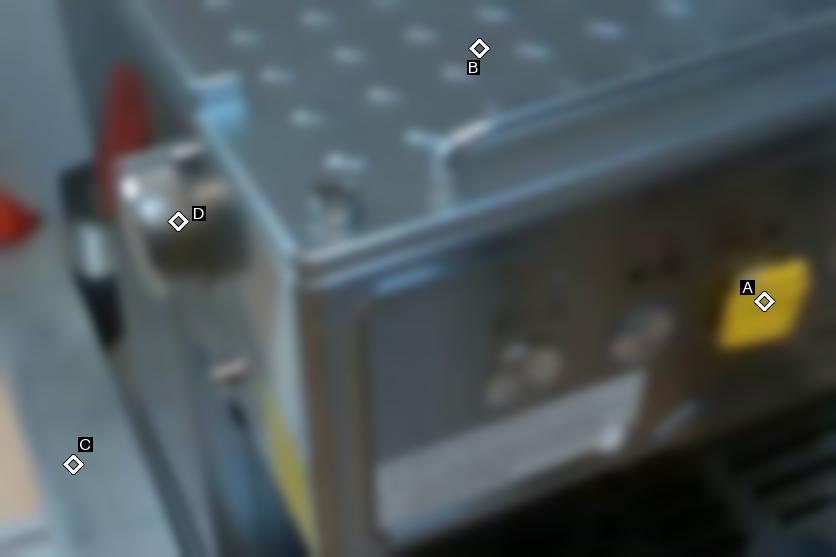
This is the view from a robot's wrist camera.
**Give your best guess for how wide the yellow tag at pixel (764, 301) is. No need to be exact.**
2 cm

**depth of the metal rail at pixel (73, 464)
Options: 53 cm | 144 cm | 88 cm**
53 cm

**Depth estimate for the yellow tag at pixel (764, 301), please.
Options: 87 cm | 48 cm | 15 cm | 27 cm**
27 cm

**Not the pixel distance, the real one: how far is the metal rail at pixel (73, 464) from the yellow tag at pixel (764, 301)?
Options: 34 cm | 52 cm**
34 cm

